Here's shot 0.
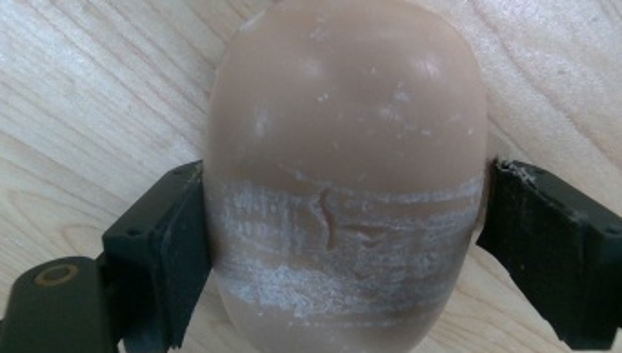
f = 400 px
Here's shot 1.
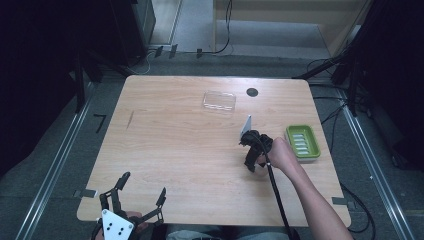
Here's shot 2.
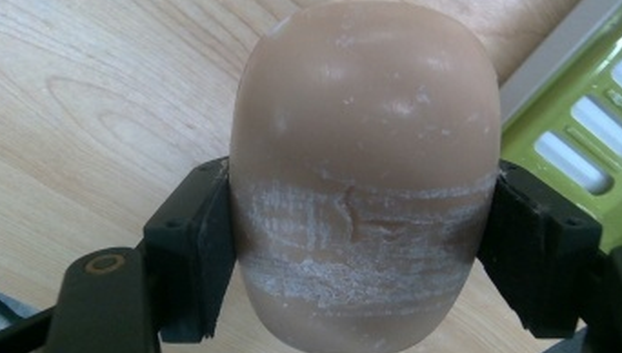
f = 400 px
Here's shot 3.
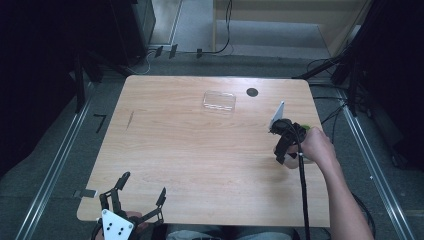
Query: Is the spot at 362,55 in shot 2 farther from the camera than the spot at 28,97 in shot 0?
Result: No
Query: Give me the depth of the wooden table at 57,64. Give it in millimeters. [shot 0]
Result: 95
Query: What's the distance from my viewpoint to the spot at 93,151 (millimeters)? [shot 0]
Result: 104
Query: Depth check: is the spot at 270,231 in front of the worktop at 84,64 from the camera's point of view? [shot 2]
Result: Yes
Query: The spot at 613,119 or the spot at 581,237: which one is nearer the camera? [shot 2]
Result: spot at 581,237
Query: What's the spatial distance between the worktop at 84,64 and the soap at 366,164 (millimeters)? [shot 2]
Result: 132
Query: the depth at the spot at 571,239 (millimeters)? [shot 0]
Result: 65
